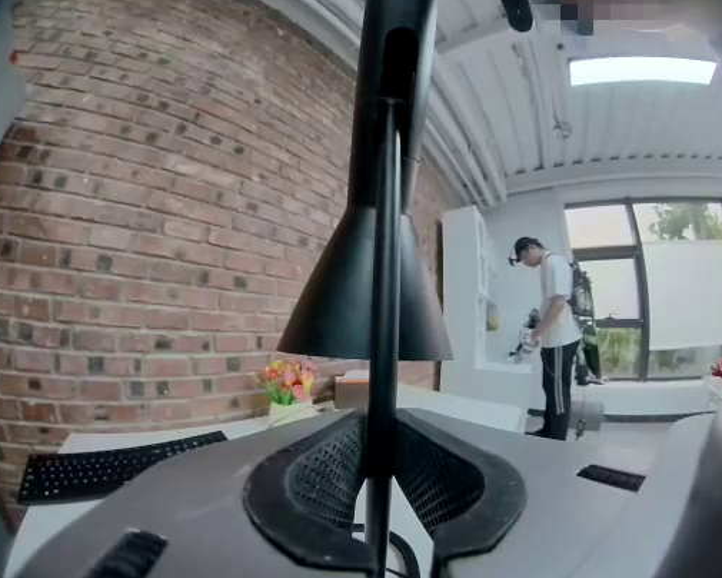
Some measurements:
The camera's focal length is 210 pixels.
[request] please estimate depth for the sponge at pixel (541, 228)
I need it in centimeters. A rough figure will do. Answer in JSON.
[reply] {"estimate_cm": null}
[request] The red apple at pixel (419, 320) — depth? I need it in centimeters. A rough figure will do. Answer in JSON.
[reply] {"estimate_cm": null}
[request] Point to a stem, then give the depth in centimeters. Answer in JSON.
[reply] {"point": [382, 368], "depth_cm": 10}
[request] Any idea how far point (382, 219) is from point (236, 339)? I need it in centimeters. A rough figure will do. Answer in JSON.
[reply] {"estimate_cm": 60}
